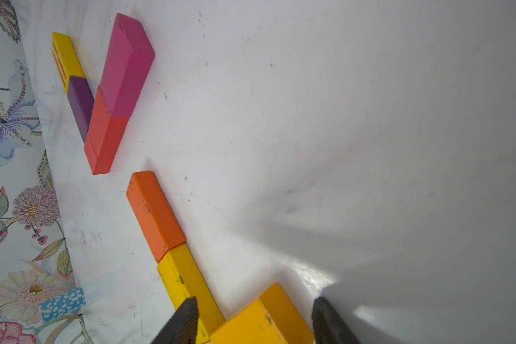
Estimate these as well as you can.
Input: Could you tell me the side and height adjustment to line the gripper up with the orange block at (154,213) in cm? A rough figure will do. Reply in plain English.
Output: Translate 7 cm left and 1 cm up.
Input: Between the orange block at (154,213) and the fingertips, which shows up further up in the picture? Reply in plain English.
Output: The orange block at (154,213) is further up in the picture.
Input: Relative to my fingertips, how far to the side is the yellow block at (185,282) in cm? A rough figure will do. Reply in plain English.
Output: Maybe 5 cm left.
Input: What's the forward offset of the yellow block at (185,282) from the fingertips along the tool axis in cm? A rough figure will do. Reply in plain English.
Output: Roughly 4 cm ahead of the tips.
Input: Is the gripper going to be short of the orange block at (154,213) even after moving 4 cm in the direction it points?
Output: yes
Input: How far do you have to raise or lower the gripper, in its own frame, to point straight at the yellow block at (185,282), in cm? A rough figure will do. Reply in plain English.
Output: It's 3 cm down.
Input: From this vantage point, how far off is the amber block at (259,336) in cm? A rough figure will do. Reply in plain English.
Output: 10 cm or so.
